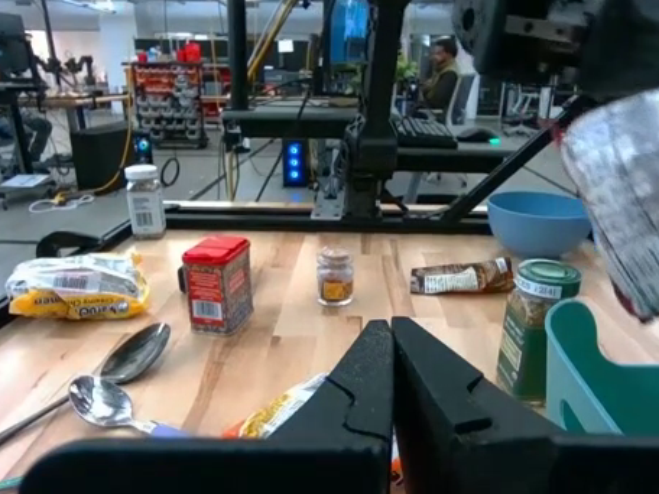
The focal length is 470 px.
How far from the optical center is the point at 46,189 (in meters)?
4.431

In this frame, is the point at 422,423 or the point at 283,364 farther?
the point at 283,364

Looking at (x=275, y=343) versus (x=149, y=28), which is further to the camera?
(x=149, y=28)

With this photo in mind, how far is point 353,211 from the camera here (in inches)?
30.33

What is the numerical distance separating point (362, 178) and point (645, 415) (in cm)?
52.7

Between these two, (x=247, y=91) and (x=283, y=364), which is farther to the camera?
(x=247, y=91)

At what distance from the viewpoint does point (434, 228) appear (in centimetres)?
75.1

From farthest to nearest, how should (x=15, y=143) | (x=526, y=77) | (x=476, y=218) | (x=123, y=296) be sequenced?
(x=15, y=143), (x=476, y=218), (x=123, y=296), (x=526, y=77)

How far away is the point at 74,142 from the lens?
4.377 m

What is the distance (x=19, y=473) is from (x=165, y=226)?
0.481 metres

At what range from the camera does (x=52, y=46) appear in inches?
164.12

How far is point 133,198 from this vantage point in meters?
0.706

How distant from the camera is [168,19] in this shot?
444.6 centimetres

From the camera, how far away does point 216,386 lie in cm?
38.4

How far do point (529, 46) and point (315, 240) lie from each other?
18.96 inches

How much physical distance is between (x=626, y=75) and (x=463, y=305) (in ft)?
1.013

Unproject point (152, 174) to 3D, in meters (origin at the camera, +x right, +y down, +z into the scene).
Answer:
(-0.264, -0.109, 0.707)

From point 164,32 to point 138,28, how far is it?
25.3 centimetres

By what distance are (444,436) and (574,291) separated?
30.0cm

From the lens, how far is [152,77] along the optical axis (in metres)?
4.579

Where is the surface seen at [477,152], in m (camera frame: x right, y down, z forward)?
(0.376, -0.239, 1.178)

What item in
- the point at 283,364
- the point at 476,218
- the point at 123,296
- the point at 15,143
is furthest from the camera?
the point at 15,143

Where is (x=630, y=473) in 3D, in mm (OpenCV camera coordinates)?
(23, 17, 34)
